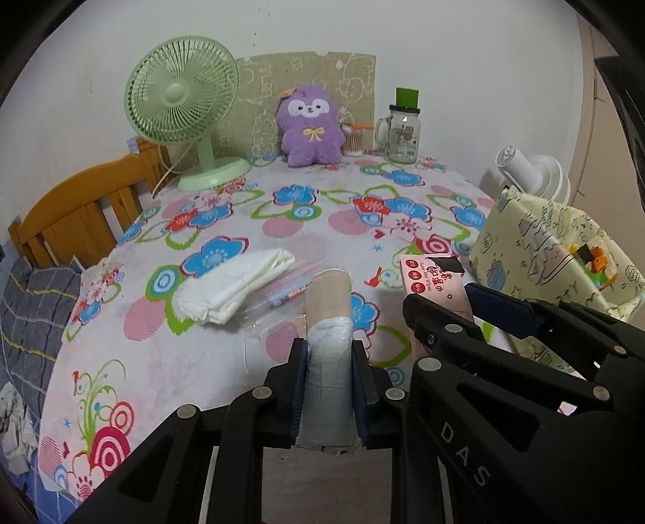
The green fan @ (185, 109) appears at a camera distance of 0.288 m.
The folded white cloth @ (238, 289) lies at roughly 0.174 m from the camera.
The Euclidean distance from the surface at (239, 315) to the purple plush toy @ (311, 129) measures 0.423 m.
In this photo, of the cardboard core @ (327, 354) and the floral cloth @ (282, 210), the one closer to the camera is the cardboard core.
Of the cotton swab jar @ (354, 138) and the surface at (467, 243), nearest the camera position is the surface at (467, 243).
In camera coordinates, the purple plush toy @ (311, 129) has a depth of 0.446 m.
